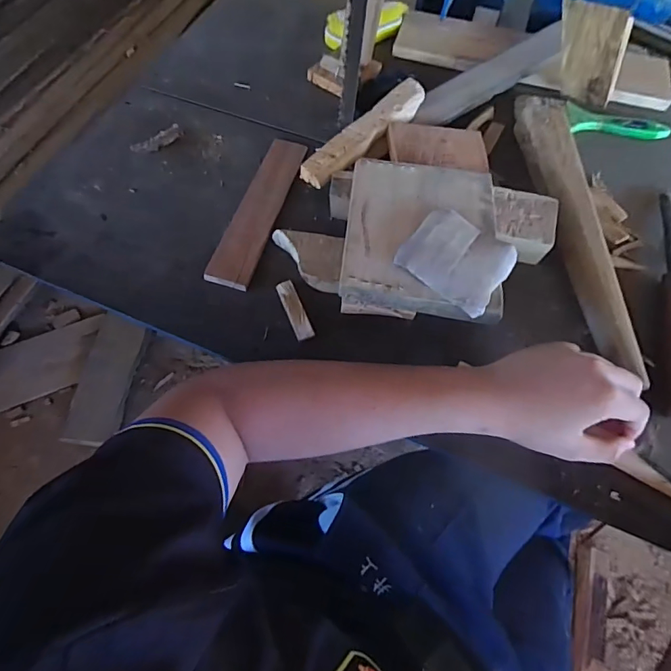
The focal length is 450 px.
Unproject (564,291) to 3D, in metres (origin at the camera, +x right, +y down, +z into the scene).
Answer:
(0.243, -0.050, 0.507)

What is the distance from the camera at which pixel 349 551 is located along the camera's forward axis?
1.543 ft

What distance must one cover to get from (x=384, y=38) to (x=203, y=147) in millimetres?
324

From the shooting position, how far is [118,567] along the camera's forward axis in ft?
0.643

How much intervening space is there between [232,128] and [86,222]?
0.221 m

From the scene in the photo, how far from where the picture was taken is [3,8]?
2.861 ft

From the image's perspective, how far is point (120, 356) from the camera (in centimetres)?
112.7

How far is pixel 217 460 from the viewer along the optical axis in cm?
31.5

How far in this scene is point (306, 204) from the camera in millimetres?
524

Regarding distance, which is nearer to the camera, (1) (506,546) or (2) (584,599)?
(1) (506,546)

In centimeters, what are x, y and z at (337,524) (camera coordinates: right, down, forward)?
(-0.1, 19.7, 48.8)

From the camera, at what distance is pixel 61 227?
19.60 inches

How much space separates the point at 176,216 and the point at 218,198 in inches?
2.15

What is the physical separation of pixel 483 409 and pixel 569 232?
25.8 cm

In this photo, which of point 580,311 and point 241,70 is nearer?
point 580,311

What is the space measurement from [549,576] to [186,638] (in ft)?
2.322

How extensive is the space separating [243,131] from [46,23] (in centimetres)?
83.4

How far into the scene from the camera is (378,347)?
0.474 m

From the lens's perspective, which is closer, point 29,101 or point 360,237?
point 360,237

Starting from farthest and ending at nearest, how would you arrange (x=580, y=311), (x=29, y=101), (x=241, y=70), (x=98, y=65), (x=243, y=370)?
(x=98, y=65) → (x=29, y=101) → (x=241, y=70) → (x=580, y=311) → (x=243, y=370)

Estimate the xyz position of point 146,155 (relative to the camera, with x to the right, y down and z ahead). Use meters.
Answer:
(-0.237, -0.224, 0.528)

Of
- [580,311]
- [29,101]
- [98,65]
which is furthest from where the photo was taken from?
[98,65]

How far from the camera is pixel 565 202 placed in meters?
0.517
